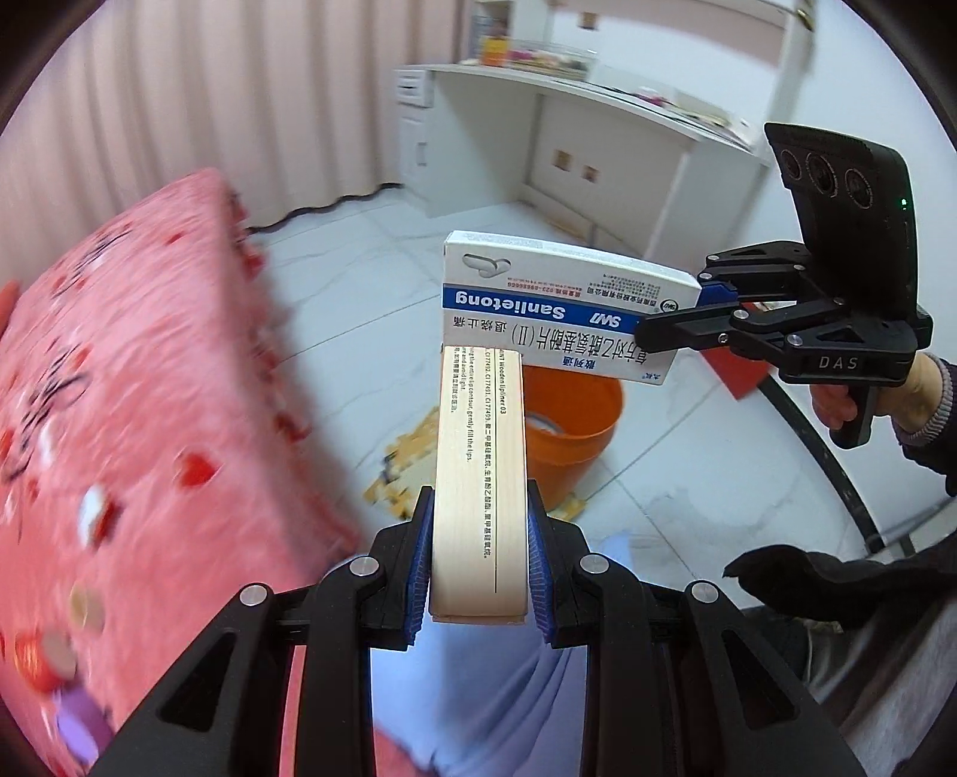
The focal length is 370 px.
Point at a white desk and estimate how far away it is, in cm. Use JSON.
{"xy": [569, 138], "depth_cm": 125.9}
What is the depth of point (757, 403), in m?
1.015
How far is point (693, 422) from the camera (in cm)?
94.9
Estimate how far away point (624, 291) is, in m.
0.145
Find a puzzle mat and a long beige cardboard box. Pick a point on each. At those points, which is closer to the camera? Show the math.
Puzzle mat: at (401, 473), depth ≈ 74.0 cm
Long beige cardboard box: at (482, 479), depth ≈ 9.7 cm
Compare the depths: 9.7 < 74.0
Answer: long beige cardboard box
